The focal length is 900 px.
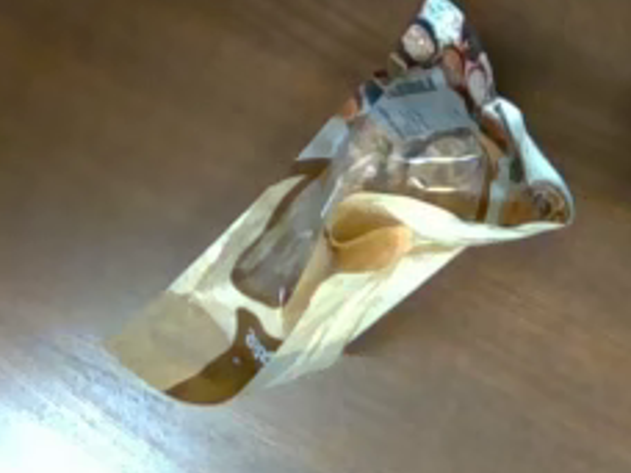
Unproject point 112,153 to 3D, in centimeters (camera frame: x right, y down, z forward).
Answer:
(-10.6, -4.4, 48.5)

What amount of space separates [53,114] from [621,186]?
0.30 m

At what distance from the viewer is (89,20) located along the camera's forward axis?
49.4 centimetres

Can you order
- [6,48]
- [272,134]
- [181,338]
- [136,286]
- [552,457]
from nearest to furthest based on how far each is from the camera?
[552,457] → [181,338] → [272,134] → [136,286] → [6,48]

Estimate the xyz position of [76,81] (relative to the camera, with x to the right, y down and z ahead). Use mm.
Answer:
(-128, -84, 496)

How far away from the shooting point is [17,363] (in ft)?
1.66

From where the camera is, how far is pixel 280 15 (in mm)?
446

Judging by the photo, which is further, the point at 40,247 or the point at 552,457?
the point at 40,247

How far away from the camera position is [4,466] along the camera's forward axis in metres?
0.51

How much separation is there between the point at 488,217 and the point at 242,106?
160mm

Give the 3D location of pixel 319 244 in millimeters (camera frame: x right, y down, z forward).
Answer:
(3, 3, 385)

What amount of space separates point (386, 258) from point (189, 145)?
13.7 cm

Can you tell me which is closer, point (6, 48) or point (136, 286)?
point (136, 286)

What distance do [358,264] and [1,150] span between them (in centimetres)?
24.2

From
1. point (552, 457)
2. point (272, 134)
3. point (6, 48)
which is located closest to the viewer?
point (552, 457)

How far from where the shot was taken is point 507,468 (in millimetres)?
394

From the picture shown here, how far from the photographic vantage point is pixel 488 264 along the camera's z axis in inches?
15.75

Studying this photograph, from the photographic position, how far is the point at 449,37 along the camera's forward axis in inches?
15.61

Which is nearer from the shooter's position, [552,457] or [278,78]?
[552,457]

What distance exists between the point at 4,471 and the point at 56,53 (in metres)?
0.23

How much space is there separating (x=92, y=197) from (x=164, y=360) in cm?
12.3

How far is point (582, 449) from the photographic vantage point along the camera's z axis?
380 mm

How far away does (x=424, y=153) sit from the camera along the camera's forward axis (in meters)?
0.36
